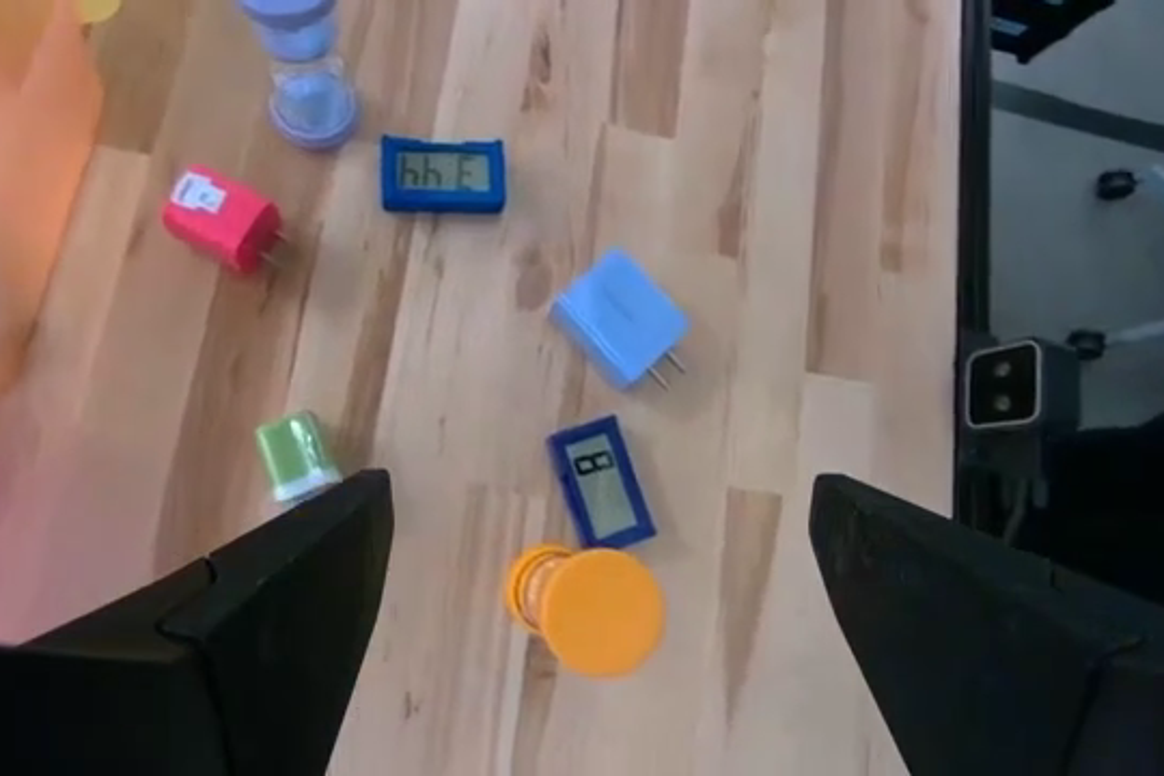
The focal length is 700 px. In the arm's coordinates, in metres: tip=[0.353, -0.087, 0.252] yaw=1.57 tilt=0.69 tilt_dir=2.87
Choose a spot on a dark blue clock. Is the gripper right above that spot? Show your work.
Dark blue clock: at (438, 175)
Spot straight below the gripper: (451, 584)
Error right in the picture ≈ -0.017 m
Error up in the picture ≈ 0.197 m
Picture right, in the arm's axes = (cos(yaw), sin(yaw)) = (cos(1.57), sin(1.57)) = (0.001, 1.000)
Picture up, in the arm's axes = (-sin(yaw), cos(yaw)) = (-1.000, 0.001)
Move = error right * picture right + error up * picture up = -0.017 * (0.001, 1.000) + 0.197 * (-1.000, 0.001) = (-0.197, -0.017) m
Target = tip + move = (0.353, -0.087) + (-0.197, -0.017) = (0.156, -0.104) m
Distance to move = sqrt((-0.197)^2 + (-0.017)^2) = 0.198 m
Lined up (within 0.02 m)? 0.198 >= 0.02, so no
